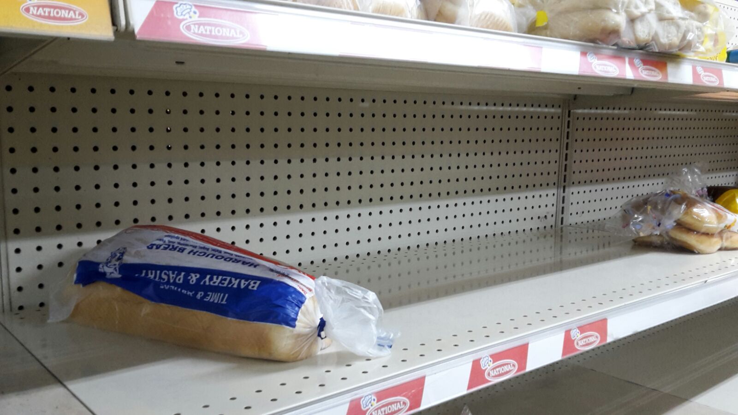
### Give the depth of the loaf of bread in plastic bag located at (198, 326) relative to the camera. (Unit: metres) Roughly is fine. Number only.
0.81

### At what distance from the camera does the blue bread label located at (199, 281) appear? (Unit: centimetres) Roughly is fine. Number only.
81

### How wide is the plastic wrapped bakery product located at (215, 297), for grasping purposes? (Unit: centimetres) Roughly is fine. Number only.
11

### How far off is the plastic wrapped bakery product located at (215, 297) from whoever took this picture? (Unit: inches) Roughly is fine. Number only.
31

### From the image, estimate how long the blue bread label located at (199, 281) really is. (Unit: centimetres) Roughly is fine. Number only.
23

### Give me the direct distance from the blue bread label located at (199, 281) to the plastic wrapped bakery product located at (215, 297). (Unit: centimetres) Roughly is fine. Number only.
3

